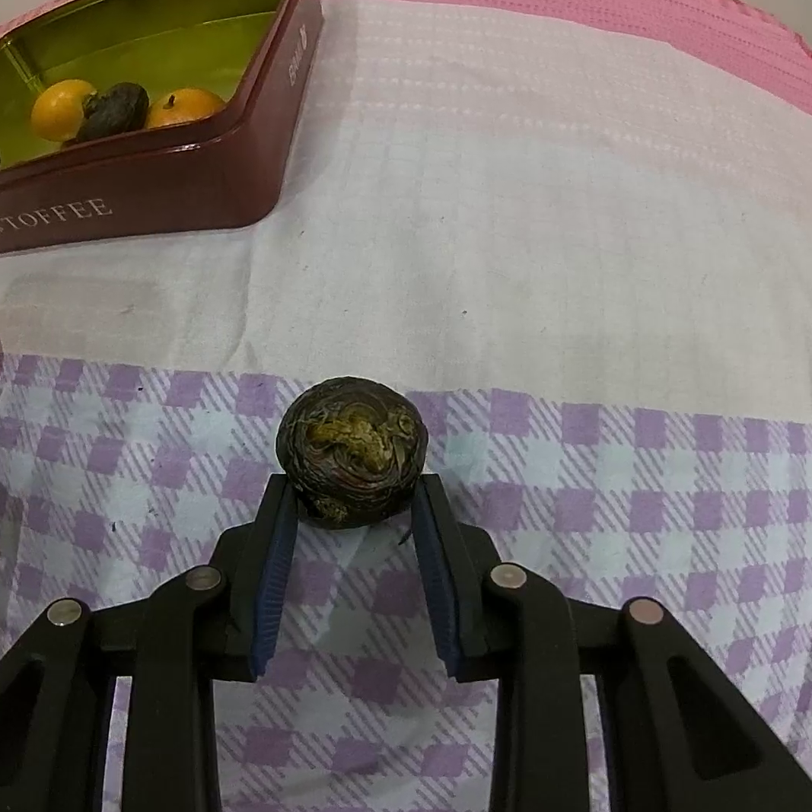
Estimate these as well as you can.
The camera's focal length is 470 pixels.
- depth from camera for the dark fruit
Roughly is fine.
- 110 millimetres
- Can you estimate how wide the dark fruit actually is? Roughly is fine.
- 35 millimetres
